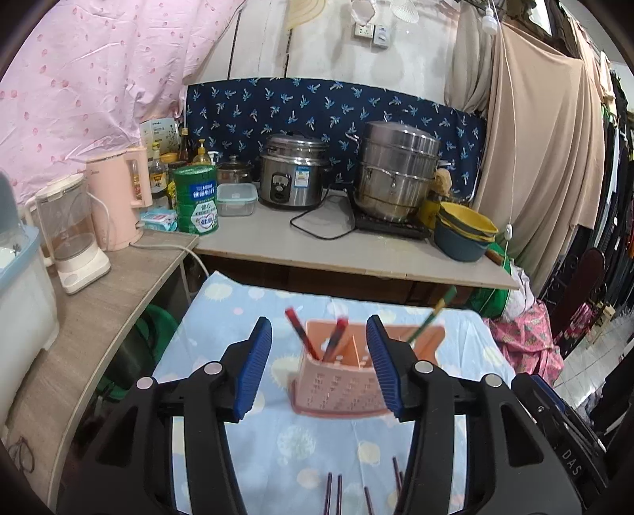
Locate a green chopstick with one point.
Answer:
(430, 317)

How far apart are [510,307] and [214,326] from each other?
1.04 meters

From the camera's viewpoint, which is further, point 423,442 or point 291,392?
point 291,392

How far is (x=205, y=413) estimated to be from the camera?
0.180 feet

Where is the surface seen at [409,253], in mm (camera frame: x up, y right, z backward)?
(12, 286, -725)

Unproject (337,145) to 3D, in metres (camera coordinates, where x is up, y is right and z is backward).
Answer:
(0.498, 0.085, -1.004)

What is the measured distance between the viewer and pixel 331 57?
864mm

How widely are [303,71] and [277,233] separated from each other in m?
0.82

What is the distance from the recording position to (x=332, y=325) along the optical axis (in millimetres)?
275

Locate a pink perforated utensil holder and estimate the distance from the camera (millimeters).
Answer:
[341, 380], 240 millimeters

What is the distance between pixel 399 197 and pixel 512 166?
0.69 meters

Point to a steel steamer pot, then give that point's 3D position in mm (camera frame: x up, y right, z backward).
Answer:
(396,174), at (254, 241, -690)

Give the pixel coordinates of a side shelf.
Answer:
(99, 301)

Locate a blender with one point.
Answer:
[71, 234]

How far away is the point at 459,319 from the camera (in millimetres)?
519

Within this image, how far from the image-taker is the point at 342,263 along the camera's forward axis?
62.4 centimetres

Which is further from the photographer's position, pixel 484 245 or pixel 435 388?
pixel 484 245

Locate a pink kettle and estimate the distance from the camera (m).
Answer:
(119, 203), 0.434 m

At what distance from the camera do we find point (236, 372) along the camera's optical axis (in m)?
0.08

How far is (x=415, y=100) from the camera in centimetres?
86.5

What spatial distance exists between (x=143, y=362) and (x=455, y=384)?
0.71m

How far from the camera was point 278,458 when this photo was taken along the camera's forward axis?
0.23 m

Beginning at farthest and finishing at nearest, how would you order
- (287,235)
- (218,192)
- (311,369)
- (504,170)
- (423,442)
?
(504,170)
(218,192)
(287,235)
(311,369)
(423,442)
